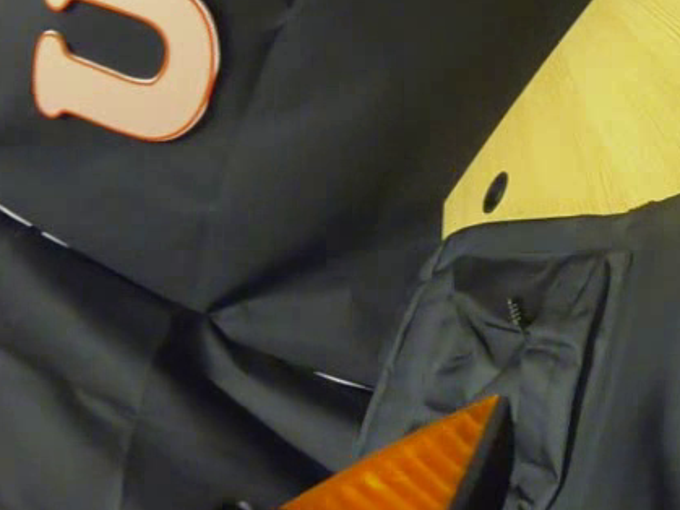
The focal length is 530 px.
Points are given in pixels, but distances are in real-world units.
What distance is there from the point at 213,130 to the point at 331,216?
241 mm

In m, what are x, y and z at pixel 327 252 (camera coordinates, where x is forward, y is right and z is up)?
(0.889, -0.023, 0.004)

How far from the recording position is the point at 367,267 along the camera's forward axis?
91.6 cm

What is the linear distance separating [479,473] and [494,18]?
0.595 meters

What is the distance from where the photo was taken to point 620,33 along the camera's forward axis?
412 mm

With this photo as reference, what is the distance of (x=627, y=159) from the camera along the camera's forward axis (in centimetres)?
34.4

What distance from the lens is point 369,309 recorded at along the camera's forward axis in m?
1.007

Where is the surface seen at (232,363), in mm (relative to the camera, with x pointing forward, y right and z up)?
(945, -214, -221)

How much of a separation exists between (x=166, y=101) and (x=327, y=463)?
681 mm

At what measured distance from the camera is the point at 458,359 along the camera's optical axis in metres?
0.381

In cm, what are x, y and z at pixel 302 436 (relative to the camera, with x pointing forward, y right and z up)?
(87.4, -9.3, -35.1)

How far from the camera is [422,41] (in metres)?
0.580

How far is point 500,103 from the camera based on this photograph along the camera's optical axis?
2.105ft

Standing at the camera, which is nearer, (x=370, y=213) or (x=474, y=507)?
(x=474, y=507)

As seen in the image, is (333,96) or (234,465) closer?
(333,96)

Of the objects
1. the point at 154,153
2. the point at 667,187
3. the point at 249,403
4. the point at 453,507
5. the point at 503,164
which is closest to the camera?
the point at 453,507

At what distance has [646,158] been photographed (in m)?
0.320

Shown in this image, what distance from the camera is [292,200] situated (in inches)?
31.46

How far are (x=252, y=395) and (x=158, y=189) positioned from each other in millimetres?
418

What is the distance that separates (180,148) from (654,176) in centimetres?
63.9

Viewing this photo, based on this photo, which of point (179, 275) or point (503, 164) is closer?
point (503, 164)

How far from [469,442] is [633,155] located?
1.055ft

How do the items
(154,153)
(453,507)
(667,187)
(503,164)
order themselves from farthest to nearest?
(154,153) > (503,164) > (667,187) > (453,507)
